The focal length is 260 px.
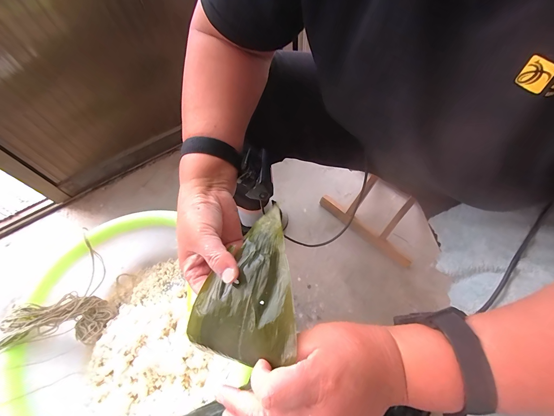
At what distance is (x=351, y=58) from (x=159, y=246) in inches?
18.11

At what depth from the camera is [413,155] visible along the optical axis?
275 millimetres

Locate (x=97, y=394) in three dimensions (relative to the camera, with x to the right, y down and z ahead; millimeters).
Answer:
(-290, 300, 420)

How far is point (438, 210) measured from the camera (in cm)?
41.6

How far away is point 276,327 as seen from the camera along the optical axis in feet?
0.75

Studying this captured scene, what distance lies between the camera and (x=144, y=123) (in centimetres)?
106.9

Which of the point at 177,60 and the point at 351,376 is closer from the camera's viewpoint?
the point at 351,376

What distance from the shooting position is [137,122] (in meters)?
1.05

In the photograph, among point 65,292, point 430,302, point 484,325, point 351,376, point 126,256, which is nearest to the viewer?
point 351,376

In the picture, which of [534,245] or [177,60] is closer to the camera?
[534,245]

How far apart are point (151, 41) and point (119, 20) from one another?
0.281ft

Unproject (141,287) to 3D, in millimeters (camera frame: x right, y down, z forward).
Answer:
(-262, 153, 502)

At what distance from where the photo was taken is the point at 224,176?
308 mm

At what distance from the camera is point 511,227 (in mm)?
320

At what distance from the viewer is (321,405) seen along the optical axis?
0.588 feet

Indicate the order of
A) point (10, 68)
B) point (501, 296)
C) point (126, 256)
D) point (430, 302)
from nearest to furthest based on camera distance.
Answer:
1. point (501, 296)
2. point (126, 256)
3. point (430, 302)
4. point (10, 68)

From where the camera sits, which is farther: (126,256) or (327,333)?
(126,256)

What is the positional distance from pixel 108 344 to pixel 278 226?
0.38 meters

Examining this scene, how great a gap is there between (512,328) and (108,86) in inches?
46.22

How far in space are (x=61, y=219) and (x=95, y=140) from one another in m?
0.33

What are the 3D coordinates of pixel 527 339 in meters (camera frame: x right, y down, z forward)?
(0.189, 0.099, 0.196)

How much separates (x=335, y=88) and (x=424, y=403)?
30.1cm

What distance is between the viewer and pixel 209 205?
27.4 cm
